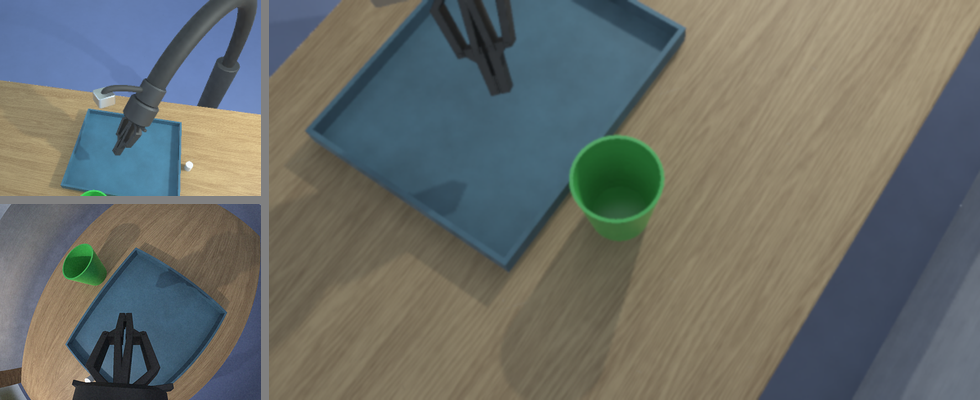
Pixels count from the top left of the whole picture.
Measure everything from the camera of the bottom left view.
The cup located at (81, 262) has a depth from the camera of 0.229 meters.
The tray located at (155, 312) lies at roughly 0.210 meters from the camera.
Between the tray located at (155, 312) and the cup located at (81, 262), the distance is 0.204 meters.
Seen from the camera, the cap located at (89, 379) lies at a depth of 0.201 meters.
